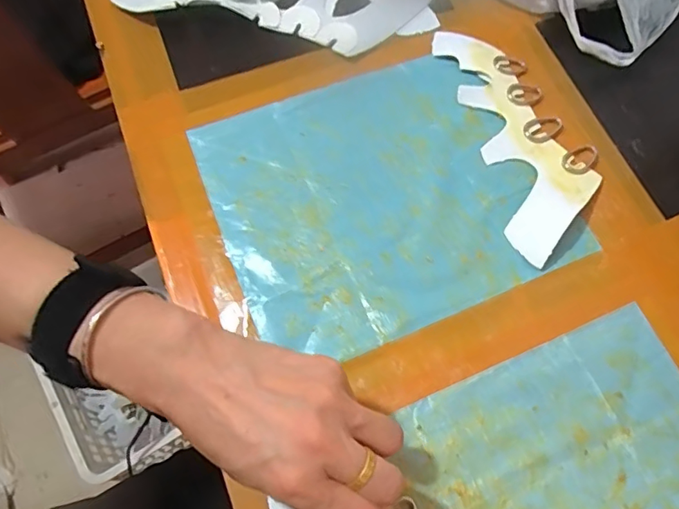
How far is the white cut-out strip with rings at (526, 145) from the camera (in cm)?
39.2
